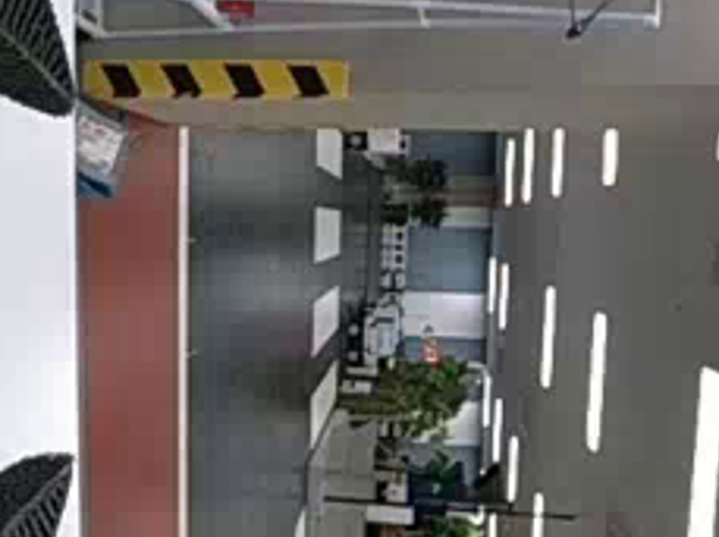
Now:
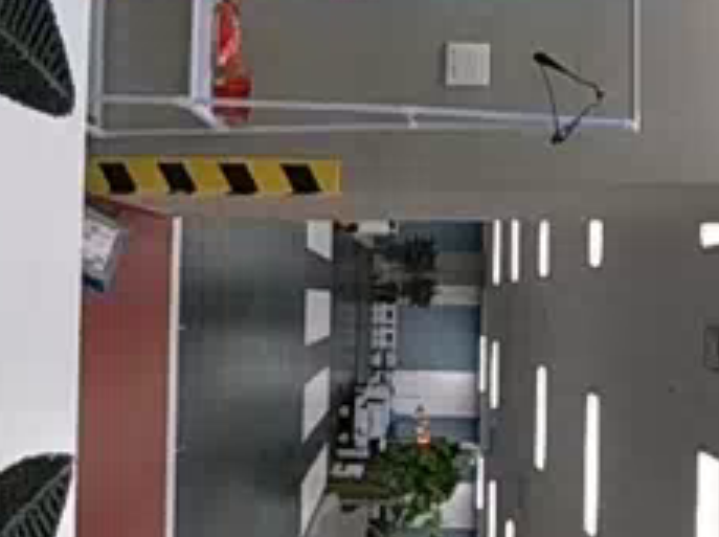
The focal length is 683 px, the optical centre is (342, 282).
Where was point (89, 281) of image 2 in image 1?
[95, 187]
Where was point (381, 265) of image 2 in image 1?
[392, 186]
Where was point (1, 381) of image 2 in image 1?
out of view
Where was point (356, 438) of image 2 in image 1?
[365, 356]
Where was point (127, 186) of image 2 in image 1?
[130, 90]
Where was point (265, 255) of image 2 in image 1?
[275, 168]
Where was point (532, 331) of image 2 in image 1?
[541, 251]
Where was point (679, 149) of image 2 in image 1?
[701, 48]
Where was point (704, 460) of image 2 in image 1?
[708, 375]
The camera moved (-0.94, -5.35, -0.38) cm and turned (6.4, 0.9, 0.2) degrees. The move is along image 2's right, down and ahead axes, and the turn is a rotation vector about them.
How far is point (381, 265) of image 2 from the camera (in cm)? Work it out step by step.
Match in image 1: (392, 186)
Lens distortion: small
Corrected for the turn = (392, 186) rotated by (-6.4, -0.9, -0.2) degrees = (381, 263)
Disparity in y = 263 - 265 = -2 px, too small to triangulate
Depth by eye ≈ 1231.4 cm
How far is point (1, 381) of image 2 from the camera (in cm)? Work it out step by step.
Match in image 1: out of view, so can't triangulate
Depth by eye ≈ 34.4 cm
